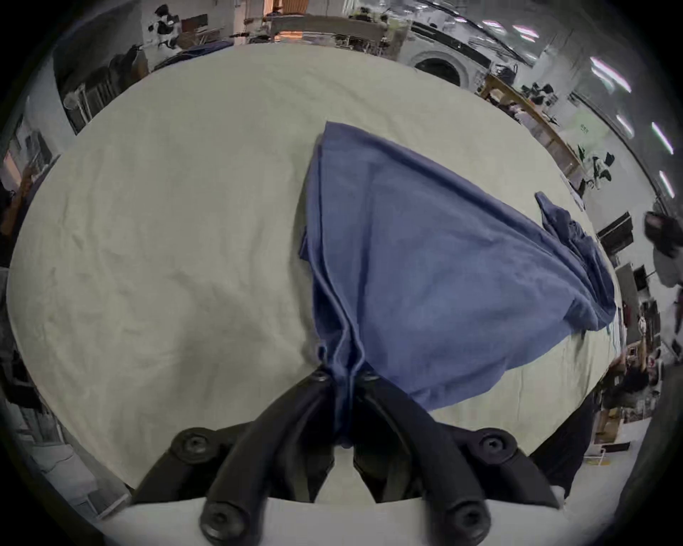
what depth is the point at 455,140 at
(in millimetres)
237 millimetres

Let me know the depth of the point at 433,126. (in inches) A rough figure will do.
9 inches

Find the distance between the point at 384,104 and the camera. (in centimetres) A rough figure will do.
23 centimetres

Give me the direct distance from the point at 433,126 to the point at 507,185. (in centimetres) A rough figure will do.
15 centimetres

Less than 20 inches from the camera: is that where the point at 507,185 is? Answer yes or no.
yes

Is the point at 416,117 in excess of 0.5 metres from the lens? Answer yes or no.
no

